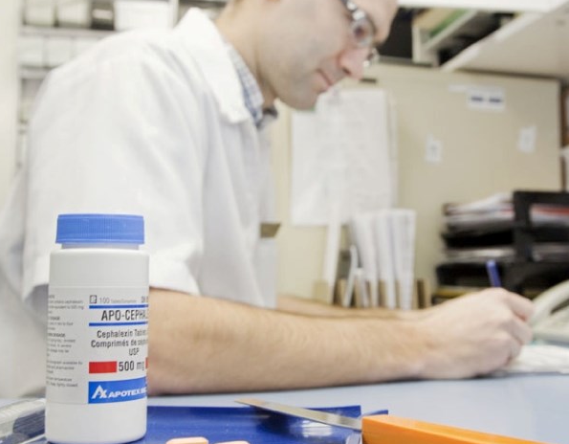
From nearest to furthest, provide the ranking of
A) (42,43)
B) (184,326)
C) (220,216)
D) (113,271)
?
(113,271), (184,326), (220,216), (42,43)

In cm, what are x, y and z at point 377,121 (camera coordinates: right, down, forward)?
(22, -24, 150)

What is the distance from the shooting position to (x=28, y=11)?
277 centimetres

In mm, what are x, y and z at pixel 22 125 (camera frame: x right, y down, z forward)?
(-1183, -434, 2786)

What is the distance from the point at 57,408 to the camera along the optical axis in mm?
315

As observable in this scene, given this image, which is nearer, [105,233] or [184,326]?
[105,233]

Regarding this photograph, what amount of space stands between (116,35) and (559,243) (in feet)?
3.25

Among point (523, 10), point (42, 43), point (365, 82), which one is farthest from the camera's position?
point (42, 43)

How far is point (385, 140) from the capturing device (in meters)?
1.50

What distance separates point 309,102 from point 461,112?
0.61 metres

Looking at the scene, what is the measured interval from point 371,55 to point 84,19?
2016mm

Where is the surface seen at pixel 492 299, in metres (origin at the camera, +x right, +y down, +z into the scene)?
(0.26, 0.09, 0.77)

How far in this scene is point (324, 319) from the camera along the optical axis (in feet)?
2.39

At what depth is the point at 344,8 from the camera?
3.28 ft

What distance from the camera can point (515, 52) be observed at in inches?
56.3

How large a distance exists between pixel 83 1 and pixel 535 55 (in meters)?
2.10

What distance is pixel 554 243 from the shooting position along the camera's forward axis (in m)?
1.31

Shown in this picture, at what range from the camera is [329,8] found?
39.3 inches

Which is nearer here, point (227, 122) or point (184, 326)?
point (184, 326)

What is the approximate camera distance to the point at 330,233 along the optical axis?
4.75 feet

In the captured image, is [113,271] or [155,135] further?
[155,135]

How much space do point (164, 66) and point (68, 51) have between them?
2183mm

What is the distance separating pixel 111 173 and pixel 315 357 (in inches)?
11.2
